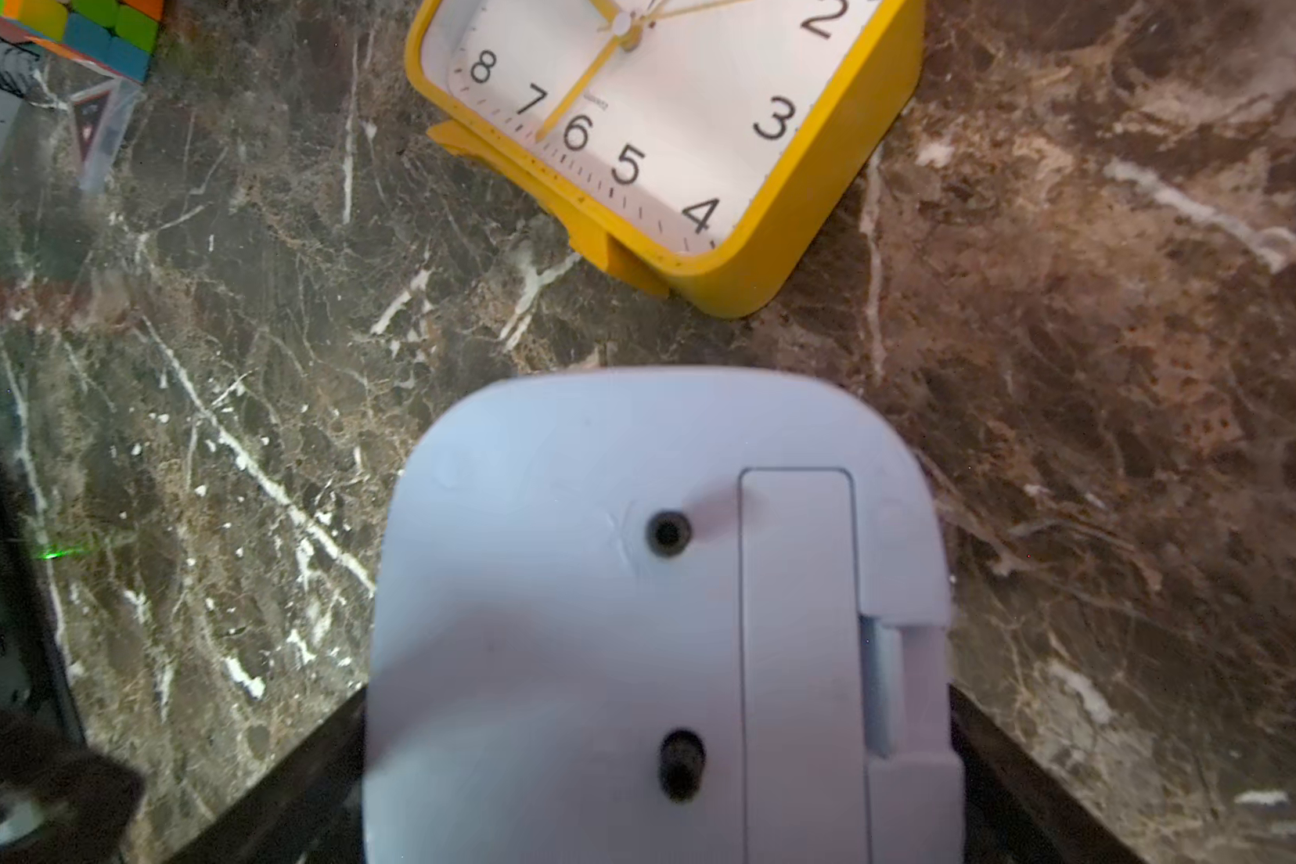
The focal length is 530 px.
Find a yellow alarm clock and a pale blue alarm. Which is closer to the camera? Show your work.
Yellow alarm clock: at (678, 87), depth ≈ 15.3 cm
Pale blue alarm: at (595, 615), depth ≈ 7.9 cm
Comparison: 7.9 < 15.3
Closer: pale blue alarm
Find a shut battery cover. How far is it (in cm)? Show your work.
Position in the image: (795, 658)
Endpoints: (743, 669), (861, 667)
Apparent size = sqrt((861 - 743)^2 + (669 - 667)^2) = 118 px
Real size ≈ 1.7 cm
Depth = focal length * real size / apparent size = 530 * 1.7 / 118 = 7.6 cm
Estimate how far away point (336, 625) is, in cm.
23.3
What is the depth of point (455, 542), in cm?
8.3
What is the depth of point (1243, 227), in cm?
12.5
